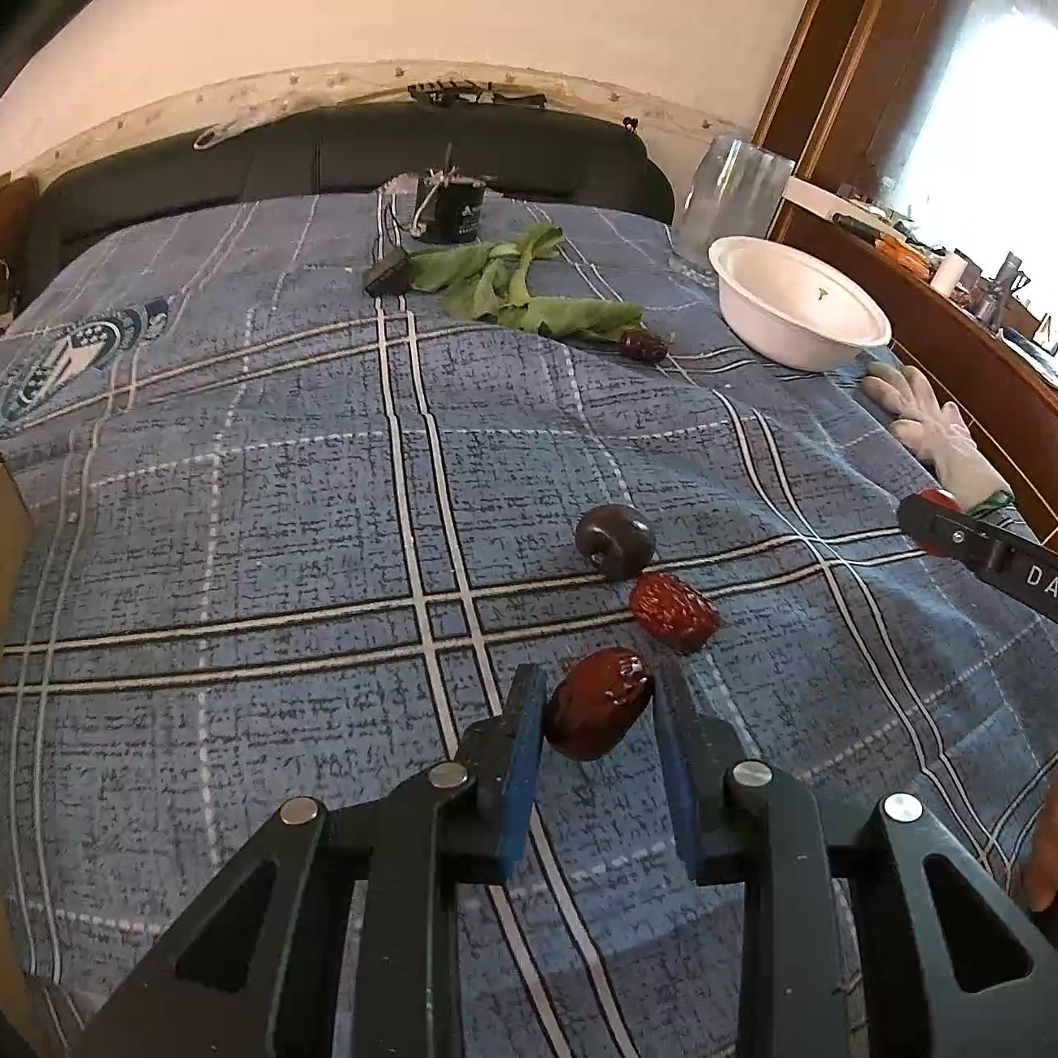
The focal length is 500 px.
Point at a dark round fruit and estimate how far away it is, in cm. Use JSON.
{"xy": [613, 534], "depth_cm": 15.7}
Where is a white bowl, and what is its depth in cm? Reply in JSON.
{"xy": [762, 277], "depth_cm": 34.8}
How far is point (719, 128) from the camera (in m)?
1.07
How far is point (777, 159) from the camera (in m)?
0.33
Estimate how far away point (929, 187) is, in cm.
70.4
